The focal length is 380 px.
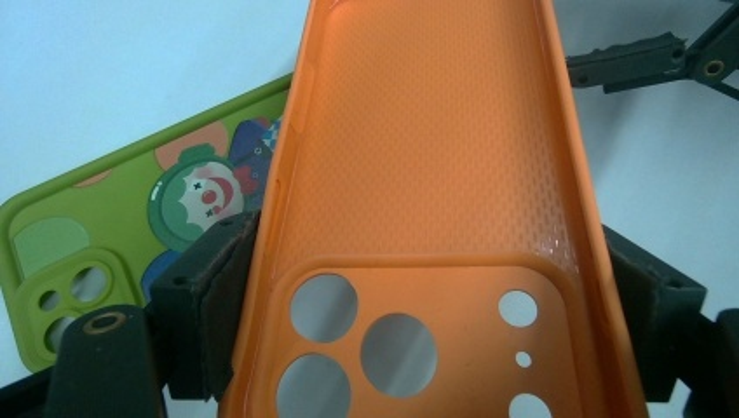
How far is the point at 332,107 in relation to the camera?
99 millimetres

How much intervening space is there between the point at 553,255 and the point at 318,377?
102 millimetres

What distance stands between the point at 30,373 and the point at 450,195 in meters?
0.161

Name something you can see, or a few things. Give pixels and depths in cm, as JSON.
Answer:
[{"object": "orange case", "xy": [419, 175], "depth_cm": 8.8}, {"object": "green phone case", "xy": [112, 235], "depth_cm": 14.4}]

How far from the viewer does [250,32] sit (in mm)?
191

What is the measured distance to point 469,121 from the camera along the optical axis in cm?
9.2

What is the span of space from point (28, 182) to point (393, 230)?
17.3 cm

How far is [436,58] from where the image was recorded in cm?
10.0

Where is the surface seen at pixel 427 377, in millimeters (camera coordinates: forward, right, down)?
(143, 22, 64)

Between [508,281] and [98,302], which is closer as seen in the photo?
[508,281]

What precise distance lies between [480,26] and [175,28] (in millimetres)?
162

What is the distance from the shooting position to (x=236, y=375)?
7.0cm

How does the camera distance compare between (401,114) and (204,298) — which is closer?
(204,298)

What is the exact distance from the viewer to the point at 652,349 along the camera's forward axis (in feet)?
0.200

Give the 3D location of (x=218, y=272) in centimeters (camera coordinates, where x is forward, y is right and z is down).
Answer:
(6.8, -2.7, 1.1)

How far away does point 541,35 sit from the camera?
0.319ft

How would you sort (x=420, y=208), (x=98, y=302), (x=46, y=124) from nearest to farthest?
(x=420, y=208)
(x=98, y=302)
(x=46, y=124)

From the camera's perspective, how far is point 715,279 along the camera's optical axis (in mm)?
159
